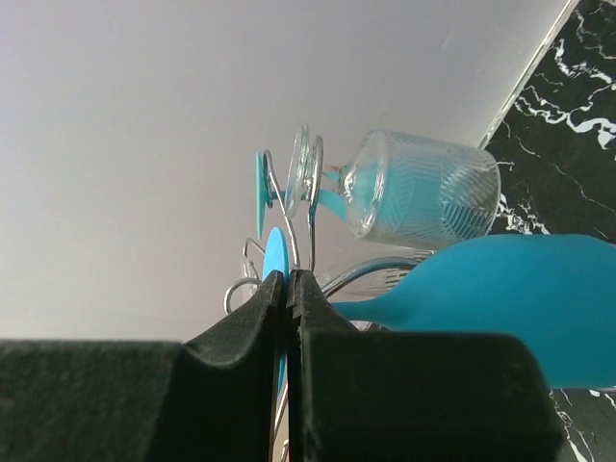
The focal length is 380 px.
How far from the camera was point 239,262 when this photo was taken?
2.275 feet

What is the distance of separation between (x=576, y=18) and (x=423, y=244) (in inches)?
15.68

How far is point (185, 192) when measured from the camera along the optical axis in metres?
0.575

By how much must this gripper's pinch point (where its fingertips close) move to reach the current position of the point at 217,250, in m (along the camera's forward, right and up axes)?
(0.517, -0.153, -0.012)

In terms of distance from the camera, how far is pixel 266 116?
514mm

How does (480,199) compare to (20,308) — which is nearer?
(480,199)

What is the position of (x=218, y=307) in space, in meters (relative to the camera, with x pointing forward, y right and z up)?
(0.773, -0.183, -0.149)

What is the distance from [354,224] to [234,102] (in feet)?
1.100

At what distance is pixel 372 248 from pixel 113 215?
0.443 metres

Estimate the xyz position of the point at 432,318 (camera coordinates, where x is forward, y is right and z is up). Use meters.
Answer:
(0.168, 0.055, -0.037)

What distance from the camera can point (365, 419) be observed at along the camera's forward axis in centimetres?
3.1

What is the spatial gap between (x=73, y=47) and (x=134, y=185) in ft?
0.627

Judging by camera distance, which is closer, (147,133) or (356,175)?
(356,175)

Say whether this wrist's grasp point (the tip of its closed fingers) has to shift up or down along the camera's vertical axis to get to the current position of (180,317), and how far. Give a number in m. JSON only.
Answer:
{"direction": "down", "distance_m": 0.153}

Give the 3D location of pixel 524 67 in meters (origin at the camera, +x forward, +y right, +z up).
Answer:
(0.504, 0.290, 0.224)

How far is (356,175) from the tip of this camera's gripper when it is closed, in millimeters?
95

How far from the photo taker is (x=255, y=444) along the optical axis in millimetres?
73

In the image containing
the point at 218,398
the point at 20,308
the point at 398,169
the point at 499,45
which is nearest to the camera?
the point at 218,398

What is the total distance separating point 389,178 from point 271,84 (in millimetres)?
336

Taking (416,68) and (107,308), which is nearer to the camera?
(416,68)

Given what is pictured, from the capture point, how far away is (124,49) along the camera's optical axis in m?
0.431

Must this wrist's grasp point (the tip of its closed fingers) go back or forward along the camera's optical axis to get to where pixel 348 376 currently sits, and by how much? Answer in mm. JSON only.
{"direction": "back", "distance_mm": 114}

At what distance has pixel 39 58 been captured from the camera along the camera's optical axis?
422 mm

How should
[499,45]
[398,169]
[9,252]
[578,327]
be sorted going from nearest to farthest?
[578,327] < [398,169] < [499,45] < [9,252]

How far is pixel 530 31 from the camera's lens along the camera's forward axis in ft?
1.578

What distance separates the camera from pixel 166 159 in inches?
21.03

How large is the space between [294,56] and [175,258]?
393mm
